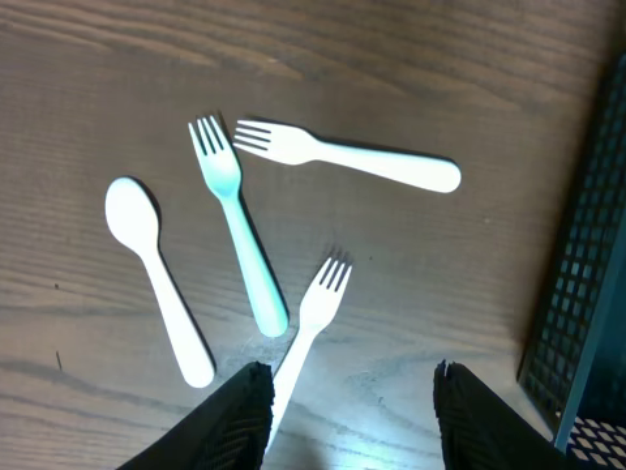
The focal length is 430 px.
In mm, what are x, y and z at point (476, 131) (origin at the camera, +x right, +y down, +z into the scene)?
(120, -76, 299)

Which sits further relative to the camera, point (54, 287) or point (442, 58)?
point (54, 287)

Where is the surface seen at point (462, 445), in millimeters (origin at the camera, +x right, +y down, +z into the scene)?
(24, 33, 65)

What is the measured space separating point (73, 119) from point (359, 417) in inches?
11.72

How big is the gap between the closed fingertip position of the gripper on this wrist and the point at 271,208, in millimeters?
224

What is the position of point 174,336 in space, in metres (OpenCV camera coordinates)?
(-0.100, 0.073, 0.315)

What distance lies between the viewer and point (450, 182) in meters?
0.299

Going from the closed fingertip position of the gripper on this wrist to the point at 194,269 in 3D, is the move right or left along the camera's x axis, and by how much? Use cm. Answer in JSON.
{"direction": "left", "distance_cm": 9.2}

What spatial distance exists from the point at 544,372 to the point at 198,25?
0.337 metres

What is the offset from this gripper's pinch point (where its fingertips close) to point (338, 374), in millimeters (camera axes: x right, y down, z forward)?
(12, 69, 219)

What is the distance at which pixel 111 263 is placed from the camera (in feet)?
1.038

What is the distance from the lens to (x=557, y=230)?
30.1 cm

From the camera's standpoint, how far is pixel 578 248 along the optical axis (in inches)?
10.42

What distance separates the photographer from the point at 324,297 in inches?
12.12

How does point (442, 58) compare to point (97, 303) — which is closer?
point (442, 58)

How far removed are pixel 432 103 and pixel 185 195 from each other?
18.9 centimetres

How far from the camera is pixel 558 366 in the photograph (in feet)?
0.827

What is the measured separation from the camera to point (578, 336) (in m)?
0.240

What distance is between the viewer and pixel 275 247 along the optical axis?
311 millimetres

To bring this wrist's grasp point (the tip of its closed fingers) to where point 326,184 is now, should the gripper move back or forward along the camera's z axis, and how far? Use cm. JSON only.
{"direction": "forward", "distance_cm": 21.1}

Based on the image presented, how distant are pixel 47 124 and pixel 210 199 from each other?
12.5 cm

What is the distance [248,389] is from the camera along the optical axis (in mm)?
85

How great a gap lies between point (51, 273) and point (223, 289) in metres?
0.123

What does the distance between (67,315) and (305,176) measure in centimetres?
19.9
